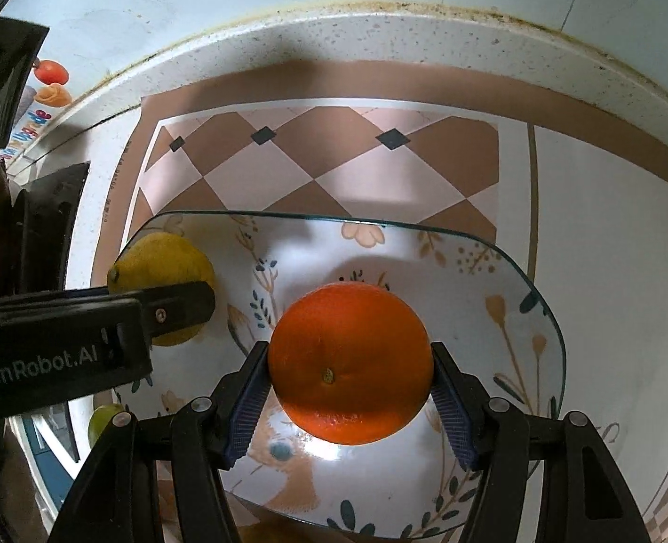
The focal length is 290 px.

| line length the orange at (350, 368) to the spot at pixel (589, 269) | 0.144 meters |
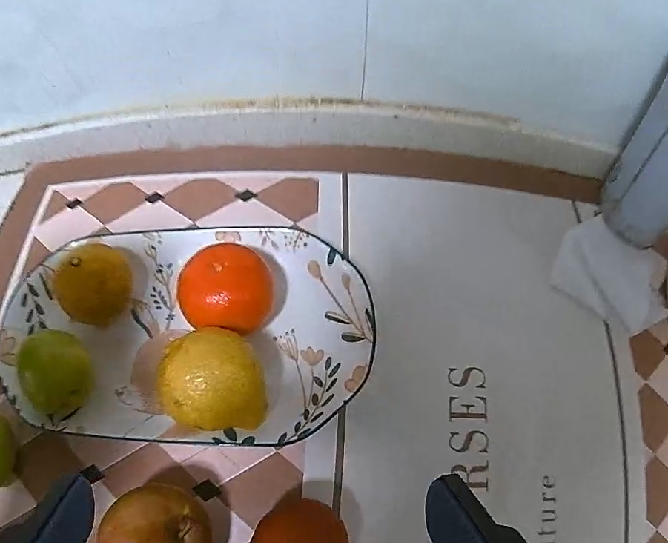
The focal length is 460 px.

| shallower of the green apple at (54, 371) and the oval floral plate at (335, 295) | the green apple |
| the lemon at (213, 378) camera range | 0.236 meters |
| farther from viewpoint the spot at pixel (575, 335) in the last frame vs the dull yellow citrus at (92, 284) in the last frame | the spot at pixel (575, 335) in the last frame |
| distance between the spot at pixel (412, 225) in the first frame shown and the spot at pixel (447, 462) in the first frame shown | 0.121 meters |
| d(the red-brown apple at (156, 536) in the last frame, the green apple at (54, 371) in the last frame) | 0.125 meters |
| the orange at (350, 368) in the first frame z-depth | 0.086 meters |
